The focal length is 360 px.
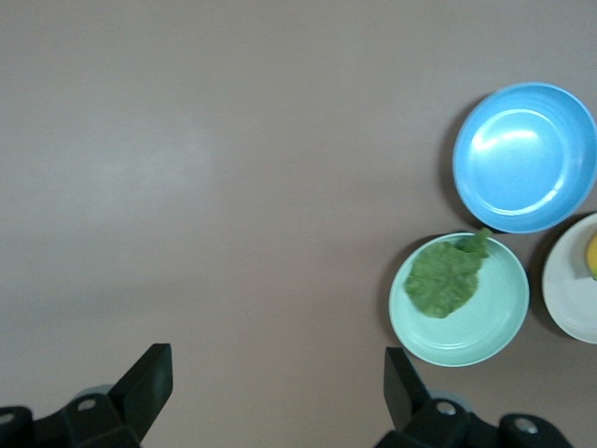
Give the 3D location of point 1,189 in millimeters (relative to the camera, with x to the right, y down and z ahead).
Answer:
(-420, -53, 501)

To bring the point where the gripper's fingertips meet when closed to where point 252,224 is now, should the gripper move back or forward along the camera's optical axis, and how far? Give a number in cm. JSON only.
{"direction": "forward", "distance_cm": 35.0}

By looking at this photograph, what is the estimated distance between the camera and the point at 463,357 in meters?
0.529

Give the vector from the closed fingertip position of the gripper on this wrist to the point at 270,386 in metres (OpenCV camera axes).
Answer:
(-0.036, 0.182, 0.389)

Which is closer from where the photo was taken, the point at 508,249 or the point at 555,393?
the point at 508,249

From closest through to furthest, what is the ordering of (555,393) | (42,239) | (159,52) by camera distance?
(159,52), (42,239), (555,393)

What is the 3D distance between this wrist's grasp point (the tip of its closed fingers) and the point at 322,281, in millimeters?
368

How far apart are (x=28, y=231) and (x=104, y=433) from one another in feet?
1.764

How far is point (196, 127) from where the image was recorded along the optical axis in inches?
19.41

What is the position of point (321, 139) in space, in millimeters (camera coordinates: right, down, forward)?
(27, -122, 499)

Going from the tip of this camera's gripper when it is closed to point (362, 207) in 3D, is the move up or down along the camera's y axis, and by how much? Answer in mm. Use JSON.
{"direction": "up", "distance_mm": 91}

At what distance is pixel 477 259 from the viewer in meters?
0.500

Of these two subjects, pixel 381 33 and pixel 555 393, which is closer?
pixel 381 33

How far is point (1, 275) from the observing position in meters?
0.520

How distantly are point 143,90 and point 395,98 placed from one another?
0.343 m

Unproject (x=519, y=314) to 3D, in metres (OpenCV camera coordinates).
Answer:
(0.317, 0.125, 0.522)

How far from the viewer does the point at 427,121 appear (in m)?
0.498

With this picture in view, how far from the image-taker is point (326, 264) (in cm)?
52.6

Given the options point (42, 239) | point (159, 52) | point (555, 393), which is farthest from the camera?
point (555, 393)

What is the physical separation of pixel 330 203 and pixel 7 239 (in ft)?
1.521

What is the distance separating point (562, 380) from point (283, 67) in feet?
2.072

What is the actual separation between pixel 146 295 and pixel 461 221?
0.470 meters

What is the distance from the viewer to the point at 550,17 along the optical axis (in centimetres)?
47.9

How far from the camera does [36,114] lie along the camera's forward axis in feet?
1.597

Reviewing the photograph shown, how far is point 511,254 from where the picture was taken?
0.501 m

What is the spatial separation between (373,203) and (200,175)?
0.808 ft
